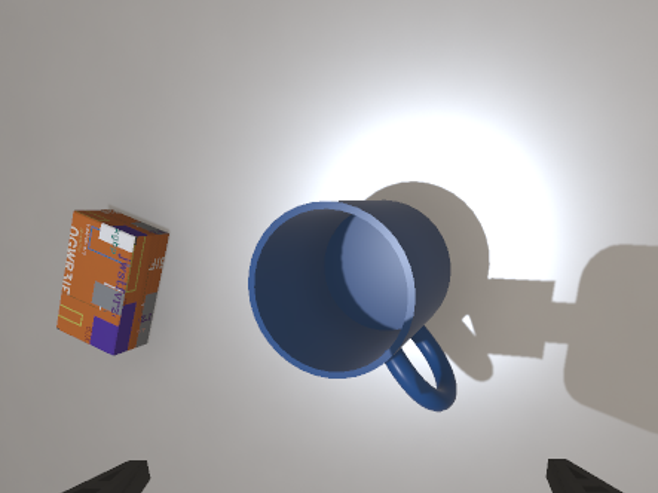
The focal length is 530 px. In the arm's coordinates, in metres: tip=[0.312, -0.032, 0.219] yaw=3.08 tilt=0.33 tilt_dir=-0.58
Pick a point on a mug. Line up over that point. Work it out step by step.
Mug: at (354, 293)
Where the gripper would land: (466, 311)
Offset right in the picture ≈ -0.063 m
Offset up in the picture ≈ 0.007 m
Picture right, in the arm's axes = (cos(yaw), sin(yaw)) = (cos(3.08), sin(3.08)) = (-0.998, 0.062)
Picture up, in the arm's axes = (-sin(yaw), cos(yaw)) = (-0.062, -0.998)
Move = offset right * picture right + offset up * picture up = -0.063 * (-0.998, 0.062) + 0.007 * (-0.062, -0.998) = (0.062, -0.011) m
New position = tip + move = (0.312, -0.032) + (0.062, -0.011) = (0.374, -0.043) m
Length of the move = sqrt(0.062^2 + (-0.011)^2) = 0.063 m
Lined up before the move (within 0.02 m)? 0.063 >= 0.02, so no
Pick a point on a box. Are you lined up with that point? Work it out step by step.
Box: at (110, 279)
Where the gripper would land: (466, 311)
Offset right in the picture ≈ -0.202 m
Offset up in the picture ≈ 0.013 m
Picture right, in the arm's axes = (cos(yaw), sin(yaw)) = (cos(3.08), sin(3.08)) = (-0.998, 0.062)
Picture up, in the arm's axes = (-sin(yaw), cos(yaw)) = (-0.062, -0.998)
Move = offset right * picture right + offset up * picture up = -0.202 * (-0.998, 0.062) + 0.013 * (-0.062, -0.998) = (0.201, -0.025) m
New position = tip + move = (0.312, -0.032) + (0.201, -0.025) = (0.513, -0.057) m
Length of the move = sqrt(0.201^2 + (-0.025)^2) = 0.203 m
Lined up (within 0.02 m)? 0.203 >= 0.02, so no
